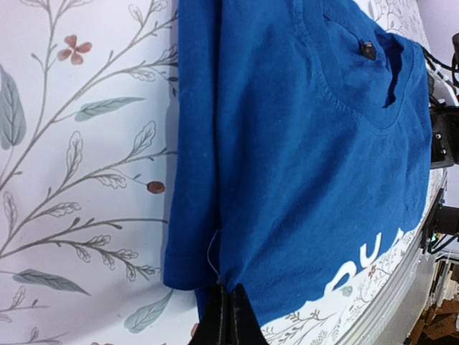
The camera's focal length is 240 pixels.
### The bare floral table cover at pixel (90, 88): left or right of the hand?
left

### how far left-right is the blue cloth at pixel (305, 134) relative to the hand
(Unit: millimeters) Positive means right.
+43

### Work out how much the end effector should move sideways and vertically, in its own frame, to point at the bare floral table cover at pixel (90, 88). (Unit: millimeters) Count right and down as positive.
[-56, -80]

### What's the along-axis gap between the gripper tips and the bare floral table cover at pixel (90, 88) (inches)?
1.1

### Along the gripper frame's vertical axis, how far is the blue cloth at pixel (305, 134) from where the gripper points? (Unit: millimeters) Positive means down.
-48

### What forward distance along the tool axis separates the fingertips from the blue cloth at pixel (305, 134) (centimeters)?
6.5

